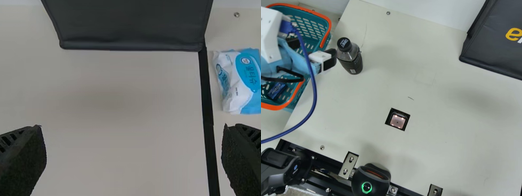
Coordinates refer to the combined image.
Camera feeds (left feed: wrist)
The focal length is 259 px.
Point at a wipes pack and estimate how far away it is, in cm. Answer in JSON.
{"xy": [245, 81], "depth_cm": 44.3}
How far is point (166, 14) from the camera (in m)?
0.457
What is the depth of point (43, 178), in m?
0.424
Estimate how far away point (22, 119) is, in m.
0.469
